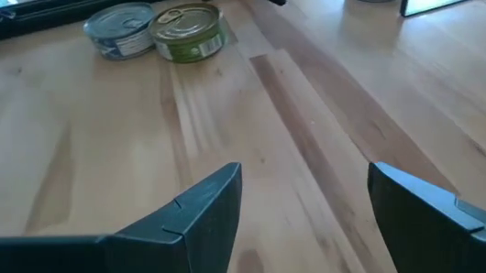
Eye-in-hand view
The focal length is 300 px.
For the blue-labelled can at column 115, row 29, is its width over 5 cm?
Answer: Yes.
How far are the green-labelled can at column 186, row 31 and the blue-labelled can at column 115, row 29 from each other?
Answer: Just about 9.4 cm.
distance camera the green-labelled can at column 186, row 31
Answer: 33.2 cm, roughly.
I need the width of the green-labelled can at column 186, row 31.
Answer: Roughly 7.6 cm.
